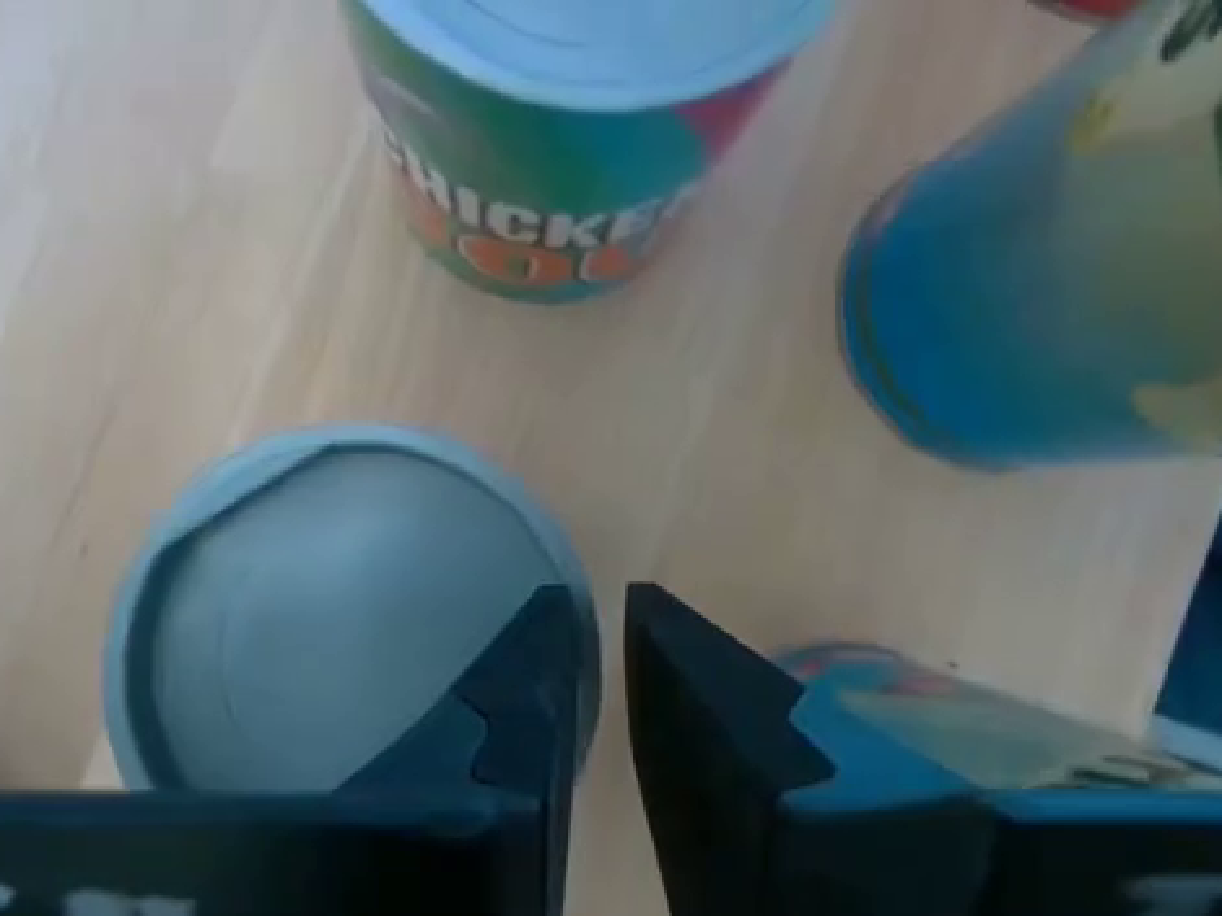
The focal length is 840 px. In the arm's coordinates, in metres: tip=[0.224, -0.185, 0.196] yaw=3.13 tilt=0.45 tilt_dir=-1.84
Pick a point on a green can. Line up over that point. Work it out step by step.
Green can: pixel (543, 156)
Where the gripper would land: (472, 571)
Error right in the picture ~ -0.009 m (as if seen from straight overhead; perspective puts the point's pixel right of the landing spot)
Error up in the picture ~ 0.056 m
Picture right, in the arm's axes = (cos(yaw), sin(yaw)) = (cos(3.13), sin(3.13)) = (-1.000, 0.012)
Picture up, in the arm's axes = (-sin(yaw), cos(yaw)) = (-0.012, -1.000)
Move = error right * picture right + error up * picture up = -0.009 * (-1.000, 0.012) + 0.056 * (-0.012, -1.000) = (0.008, -0.056) m
New position = tip + move = (0.224, -0.185) + (0.008, -0.056) = (0.232, -0.241) m
Distance to move = sqrt(0.008**2 + (-0.056)**2) = 0.057 m
Lined up before the move (within 0.02 m)? 0.057 >= 0.02, so no
